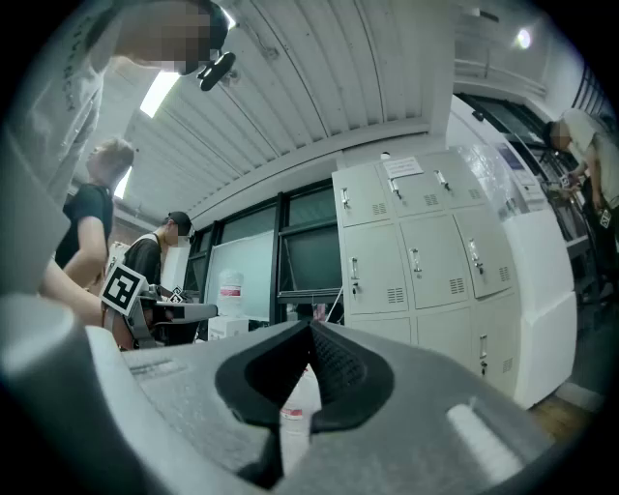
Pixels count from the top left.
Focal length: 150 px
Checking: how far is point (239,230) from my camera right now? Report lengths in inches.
99.5 inches, roughly.
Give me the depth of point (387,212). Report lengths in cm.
The depth is 71.2 centimetres.
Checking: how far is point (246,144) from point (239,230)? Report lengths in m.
Around 1.470 metres.
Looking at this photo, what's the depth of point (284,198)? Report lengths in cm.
About 217.3 centimetres from the camera.
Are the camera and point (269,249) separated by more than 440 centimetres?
No
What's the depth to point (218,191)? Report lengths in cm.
Maybe 238.2 centimetres.
